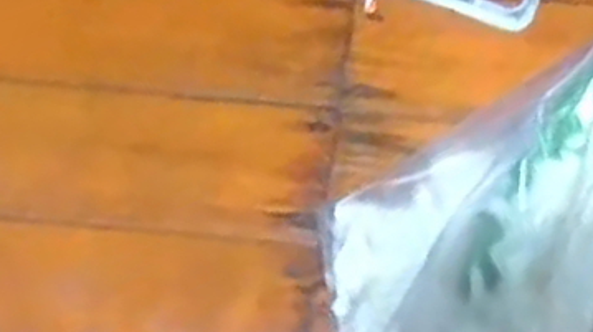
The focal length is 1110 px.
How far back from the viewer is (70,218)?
0.674 metres

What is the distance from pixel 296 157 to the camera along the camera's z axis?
0.668 m

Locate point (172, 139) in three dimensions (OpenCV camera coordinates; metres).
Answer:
(-0.075, -0.016, 0.686)

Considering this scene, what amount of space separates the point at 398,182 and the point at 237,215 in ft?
0.326

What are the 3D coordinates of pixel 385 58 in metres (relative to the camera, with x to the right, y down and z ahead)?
(0.055, -0.067, 0.686)

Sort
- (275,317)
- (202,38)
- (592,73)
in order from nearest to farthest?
1. (592,73)
2. (275,317)
3. (202,38)

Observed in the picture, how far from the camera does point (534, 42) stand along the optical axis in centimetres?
67.2

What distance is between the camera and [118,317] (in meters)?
0.646

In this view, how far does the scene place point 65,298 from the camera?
0.653 m

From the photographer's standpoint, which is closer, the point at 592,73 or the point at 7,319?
the point at 592,73

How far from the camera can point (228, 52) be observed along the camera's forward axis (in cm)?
69.9

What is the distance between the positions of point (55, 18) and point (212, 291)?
0.205 m

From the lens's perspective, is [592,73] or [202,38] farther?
[202,38]

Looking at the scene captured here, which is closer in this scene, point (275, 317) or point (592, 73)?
point (592, 73)

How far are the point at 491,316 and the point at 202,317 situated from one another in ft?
0.594

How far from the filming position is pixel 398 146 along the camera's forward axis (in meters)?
0.662

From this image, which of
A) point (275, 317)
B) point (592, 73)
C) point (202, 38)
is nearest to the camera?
point (592, 73)

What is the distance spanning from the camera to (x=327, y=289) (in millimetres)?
622

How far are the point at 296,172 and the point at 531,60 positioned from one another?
0.159 metres

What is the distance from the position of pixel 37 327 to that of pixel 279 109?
0.188 meters

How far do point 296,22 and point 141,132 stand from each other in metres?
0.118

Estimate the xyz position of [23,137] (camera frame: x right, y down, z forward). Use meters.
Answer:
(-0.164, -0.017, 0.694)

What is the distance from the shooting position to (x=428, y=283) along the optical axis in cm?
55.1
